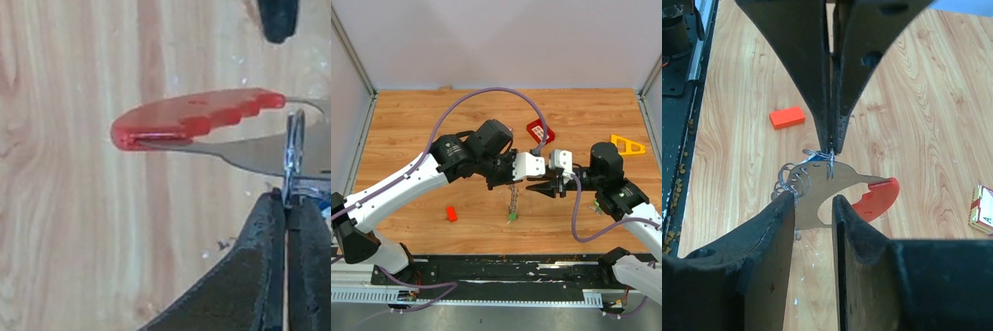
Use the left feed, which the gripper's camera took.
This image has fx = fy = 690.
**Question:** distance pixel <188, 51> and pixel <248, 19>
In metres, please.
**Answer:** 0.040 m

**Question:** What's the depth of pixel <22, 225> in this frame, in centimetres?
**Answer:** 45.9 cm

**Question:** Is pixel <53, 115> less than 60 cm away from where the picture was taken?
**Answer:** yes

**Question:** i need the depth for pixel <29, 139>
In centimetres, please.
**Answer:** 44.3 cm

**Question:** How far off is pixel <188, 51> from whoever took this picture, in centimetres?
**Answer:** 39.2 cm

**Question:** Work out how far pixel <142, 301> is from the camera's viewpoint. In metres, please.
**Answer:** 0.439 m

